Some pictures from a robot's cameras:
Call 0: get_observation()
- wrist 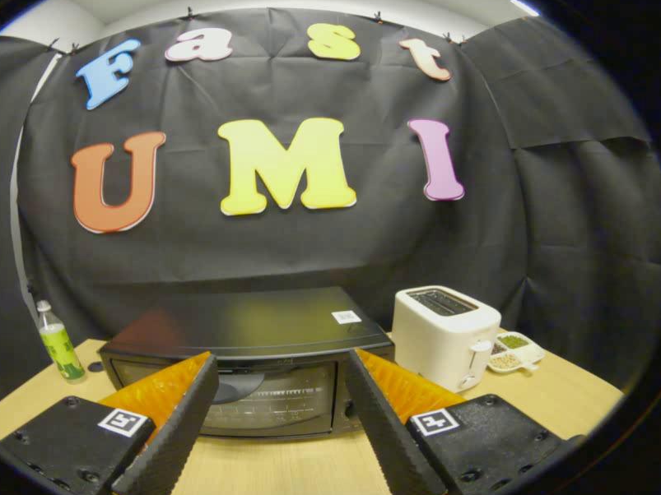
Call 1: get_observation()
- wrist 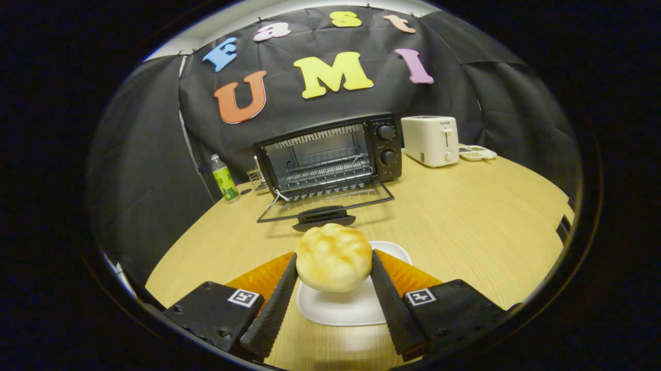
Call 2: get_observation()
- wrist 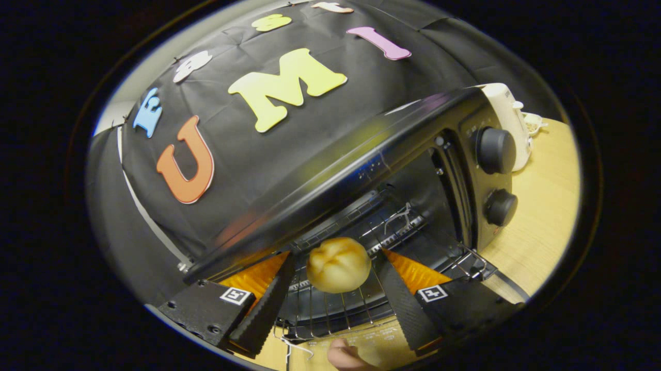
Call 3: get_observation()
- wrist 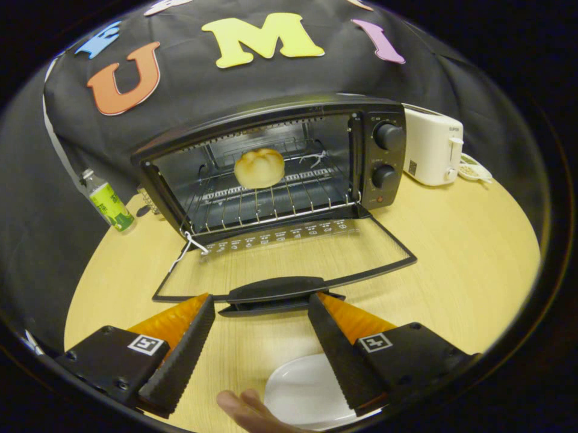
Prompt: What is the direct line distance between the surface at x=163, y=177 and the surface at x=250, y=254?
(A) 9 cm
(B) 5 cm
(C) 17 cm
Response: C

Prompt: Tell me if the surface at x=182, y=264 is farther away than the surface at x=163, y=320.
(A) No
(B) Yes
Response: B

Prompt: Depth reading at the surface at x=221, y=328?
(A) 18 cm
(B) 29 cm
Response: A

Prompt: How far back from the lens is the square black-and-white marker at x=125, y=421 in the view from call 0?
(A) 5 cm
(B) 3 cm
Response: A

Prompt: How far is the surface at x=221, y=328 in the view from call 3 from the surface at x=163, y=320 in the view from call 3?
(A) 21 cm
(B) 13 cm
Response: B

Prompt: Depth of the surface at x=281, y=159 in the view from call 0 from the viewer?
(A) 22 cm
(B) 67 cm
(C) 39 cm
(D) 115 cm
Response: B

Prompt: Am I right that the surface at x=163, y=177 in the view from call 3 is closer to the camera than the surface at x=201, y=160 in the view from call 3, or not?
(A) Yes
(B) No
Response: A

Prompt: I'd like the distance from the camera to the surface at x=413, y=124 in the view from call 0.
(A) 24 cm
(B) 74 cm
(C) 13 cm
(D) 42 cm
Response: B

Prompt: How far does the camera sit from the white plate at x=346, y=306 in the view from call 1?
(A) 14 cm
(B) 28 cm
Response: A

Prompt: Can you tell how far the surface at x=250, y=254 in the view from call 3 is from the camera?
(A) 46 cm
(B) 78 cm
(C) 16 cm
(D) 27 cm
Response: D

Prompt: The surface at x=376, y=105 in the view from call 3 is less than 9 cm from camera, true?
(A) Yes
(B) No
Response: B

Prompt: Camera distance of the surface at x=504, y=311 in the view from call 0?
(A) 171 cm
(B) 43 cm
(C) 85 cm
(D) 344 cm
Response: C

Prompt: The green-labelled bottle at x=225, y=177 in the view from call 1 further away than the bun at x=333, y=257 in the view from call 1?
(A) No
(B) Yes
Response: B

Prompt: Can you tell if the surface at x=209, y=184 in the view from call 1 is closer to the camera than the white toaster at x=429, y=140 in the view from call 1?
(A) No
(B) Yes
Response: A

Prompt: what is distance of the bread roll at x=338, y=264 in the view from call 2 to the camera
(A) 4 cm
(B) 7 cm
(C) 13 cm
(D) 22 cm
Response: C

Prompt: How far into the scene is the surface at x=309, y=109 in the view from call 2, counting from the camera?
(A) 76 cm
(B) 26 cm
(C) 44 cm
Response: C

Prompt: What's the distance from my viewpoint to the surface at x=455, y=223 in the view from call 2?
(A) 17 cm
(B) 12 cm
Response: B

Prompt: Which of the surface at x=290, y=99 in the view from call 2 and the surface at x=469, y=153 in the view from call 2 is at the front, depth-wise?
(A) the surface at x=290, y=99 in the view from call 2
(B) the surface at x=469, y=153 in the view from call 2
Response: B

